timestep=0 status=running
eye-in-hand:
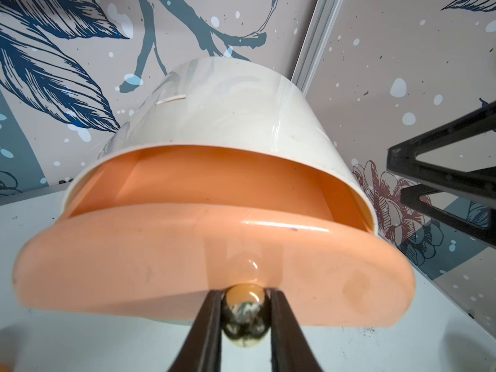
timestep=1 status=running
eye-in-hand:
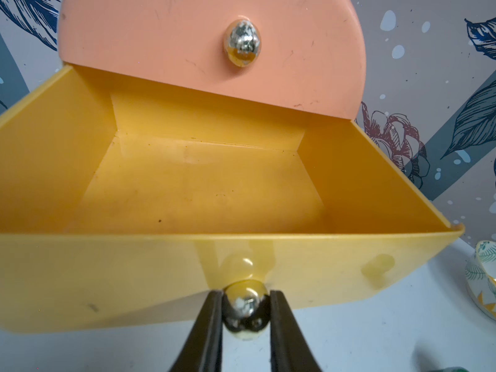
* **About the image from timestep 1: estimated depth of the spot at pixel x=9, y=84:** 12.7 inches
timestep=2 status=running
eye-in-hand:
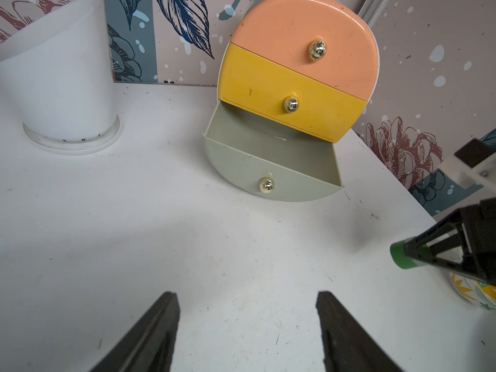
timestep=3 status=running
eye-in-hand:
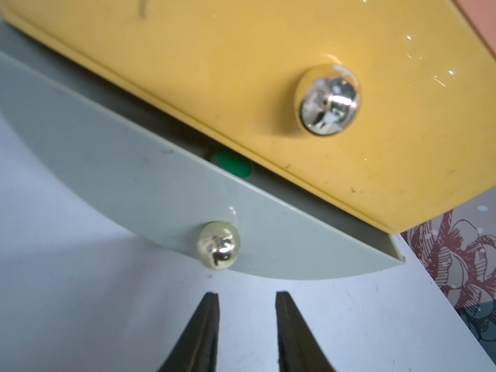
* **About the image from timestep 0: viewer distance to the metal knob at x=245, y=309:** 3.2 inches
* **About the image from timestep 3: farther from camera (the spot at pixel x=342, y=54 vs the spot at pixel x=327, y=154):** The spot at pixel x=327, y=154
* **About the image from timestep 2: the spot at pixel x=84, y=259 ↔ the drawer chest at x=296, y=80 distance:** 13.8 inches
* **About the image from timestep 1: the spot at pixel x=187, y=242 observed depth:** 2.8 inches
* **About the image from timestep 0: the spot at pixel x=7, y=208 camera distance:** 12.2 inches
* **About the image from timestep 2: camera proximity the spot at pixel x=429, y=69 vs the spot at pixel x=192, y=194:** The spot at pixel x=192, y=194
